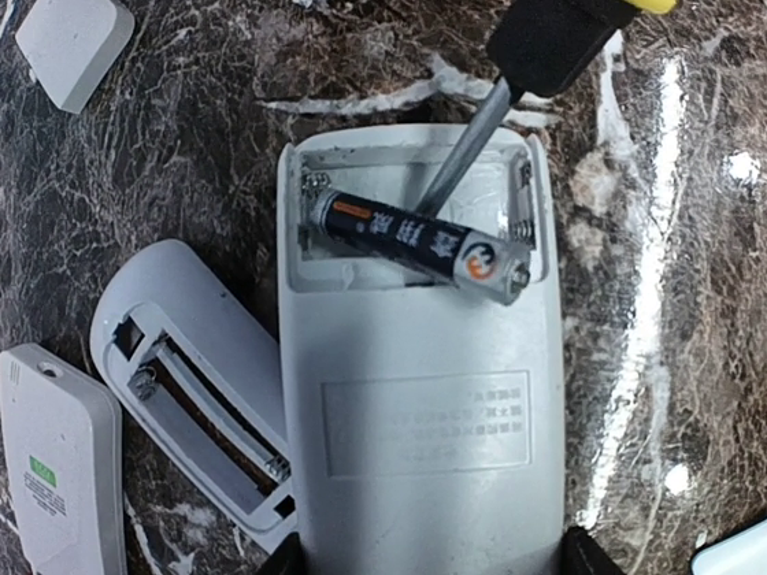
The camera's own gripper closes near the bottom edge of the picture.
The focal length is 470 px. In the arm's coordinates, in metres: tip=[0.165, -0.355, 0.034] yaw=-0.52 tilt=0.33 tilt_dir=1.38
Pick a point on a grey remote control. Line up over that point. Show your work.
Grey remote control: pixel (425, 427)
Spot straight below the gripper: (437, 554)
Gap right in the image ≈ -0.001 m
Gap up in the image ≈ 0.033 m
Image right, in the arm's axes = (cos(yaw), sin(yaw)) = (cos(-0.52), sin(-0.52)) = (0.868, -0.497)
Image up, in the arm's axes = (-sin(yaw), cos(yaw)) = (0.497, 0.868)
Move = gap right × image right + gap up × image up = -0.001 × (0.868, -0.497) + 0.033 × (0.497, 0.868) = (0.016, 0.029) m
New position = tip + move = (0.165, -0.355) + (0.016, 0.029) = (0.181, -0.326) m
Length of the move = √(0.016² + 0.029²) = 0.033 m
Already lined up (within 0.02 m)? 0.033 ≥ 0.02, so no
